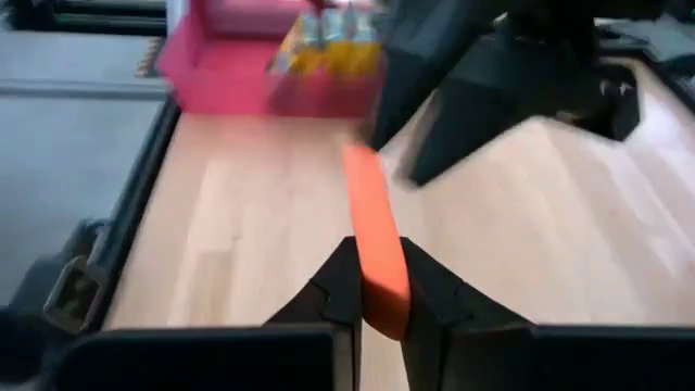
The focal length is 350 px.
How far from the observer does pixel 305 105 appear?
43.8 cm

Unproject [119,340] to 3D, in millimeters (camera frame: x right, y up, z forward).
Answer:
(-22, -14, 34)

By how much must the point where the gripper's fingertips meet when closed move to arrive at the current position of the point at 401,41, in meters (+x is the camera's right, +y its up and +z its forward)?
(0.009, 0.073, 0.018)

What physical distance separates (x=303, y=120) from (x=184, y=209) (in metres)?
0.18

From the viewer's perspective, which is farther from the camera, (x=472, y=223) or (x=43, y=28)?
(x=43, y=28)

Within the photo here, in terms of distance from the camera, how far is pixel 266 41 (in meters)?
0.55

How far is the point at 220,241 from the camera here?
1.120 ft

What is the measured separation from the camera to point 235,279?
1.042 ft

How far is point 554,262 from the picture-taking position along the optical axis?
35.1 centimetres

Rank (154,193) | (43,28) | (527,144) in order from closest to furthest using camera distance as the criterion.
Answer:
(154,193) < (527,144) < (43,28)

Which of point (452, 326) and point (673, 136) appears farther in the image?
point (673, 136)

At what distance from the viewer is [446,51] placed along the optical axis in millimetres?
116

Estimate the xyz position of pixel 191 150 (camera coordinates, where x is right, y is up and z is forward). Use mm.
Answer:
(-181, 51, 413)

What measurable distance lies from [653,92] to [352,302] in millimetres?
714

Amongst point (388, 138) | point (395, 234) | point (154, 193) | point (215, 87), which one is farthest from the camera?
point (215, 87)

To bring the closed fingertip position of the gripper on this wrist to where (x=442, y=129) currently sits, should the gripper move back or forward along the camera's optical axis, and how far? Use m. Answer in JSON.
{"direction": "forward", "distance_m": 0.034}

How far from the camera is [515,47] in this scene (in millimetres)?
145

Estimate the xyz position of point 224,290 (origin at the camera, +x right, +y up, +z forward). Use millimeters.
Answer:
(-108, -85, 311)

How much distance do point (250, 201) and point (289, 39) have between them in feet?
0.74

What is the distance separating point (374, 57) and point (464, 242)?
0.740 feet

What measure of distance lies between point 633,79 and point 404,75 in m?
0.12

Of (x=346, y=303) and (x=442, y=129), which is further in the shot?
(x=442, y=129)

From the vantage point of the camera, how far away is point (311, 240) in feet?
1.14

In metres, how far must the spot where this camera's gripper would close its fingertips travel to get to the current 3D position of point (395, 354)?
0.21

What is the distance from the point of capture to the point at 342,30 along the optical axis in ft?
1.34

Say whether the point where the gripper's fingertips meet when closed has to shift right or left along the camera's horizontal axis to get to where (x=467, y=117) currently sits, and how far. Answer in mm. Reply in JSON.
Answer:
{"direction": "right", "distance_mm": 38}

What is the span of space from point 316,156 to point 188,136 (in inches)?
6.27
